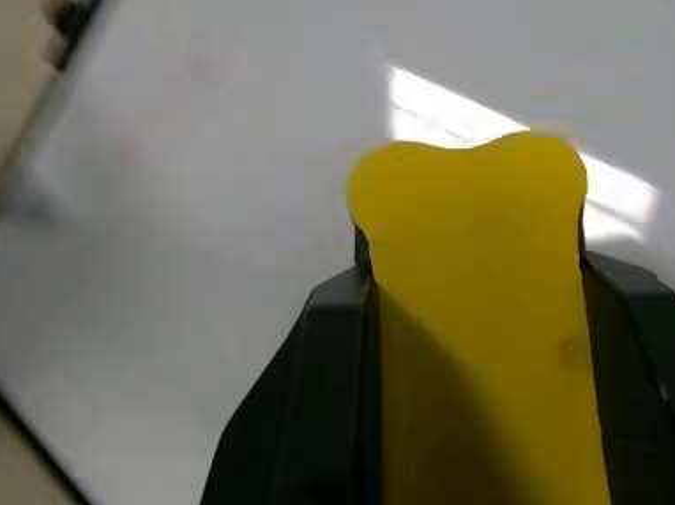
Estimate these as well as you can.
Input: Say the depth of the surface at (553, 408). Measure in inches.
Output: 3.4
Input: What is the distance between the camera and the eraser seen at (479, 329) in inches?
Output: 3.6
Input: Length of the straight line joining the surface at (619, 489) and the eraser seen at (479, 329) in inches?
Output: 1.0
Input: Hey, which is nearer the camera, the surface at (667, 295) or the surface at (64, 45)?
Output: surface at (667, 295)
